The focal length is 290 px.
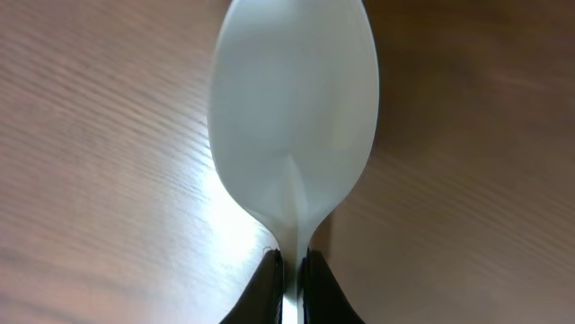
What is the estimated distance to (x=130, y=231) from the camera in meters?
0.14

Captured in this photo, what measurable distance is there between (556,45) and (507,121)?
0.03m

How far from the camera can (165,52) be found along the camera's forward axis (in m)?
0.10

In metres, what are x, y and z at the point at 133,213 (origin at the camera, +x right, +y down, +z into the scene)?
(-0.074, 0.024, 0.137)

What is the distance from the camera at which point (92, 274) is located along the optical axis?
0.16 m

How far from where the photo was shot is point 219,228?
0.14 meters

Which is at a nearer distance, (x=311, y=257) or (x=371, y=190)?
(x=311, y=257)

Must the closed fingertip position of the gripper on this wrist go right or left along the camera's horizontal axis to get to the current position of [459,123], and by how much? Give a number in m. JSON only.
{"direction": "right", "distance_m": 0.069}

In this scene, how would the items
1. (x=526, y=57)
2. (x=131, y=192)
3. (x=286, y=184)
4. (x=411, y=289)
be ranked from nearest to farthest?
1. (x=286, y=184)
2. (x=526, y=57)
3. (x=131, y=192)
4. (x=411, y=289)

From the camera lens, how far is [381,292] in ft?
0.53

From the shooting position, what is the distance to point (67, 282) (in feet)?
0.52

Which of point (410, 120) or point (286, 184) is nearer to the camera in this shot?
point (286, 184)

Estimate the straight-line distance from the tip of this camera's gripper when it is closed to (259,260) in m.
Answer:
0.06

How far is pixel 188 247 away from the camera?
0.479 feet

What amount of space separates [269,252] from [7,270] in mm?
162

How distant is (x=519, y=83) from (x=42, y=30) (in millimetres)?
175

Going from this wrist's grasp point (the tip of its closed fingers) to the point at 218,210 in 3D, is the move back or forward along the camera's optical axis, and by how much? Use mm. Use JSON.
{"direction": "forward", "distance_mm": 40}

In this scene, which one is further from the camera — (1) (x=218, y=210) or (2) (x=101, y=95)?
(1) (x=218, y=210)

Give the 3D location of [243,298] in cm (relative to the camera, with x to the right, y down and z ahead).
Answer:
(-1.0, 2.9, 6.3)

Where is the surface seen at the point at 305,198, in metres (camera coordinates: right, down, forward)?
(0.004, 0.010, 0.081)

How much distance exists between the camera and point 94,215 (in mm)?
138

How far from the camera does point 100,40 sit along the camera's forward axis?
4.07 inches

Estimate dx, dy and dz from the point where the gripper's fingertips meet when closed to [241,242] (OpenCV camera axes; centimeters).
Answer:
(-2.3, 0.6, 4.9)

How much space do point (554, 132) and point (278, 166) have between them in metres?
0.12

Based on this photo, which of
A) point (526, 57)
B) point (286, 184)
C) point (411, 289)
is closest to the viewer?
point (286, 184)
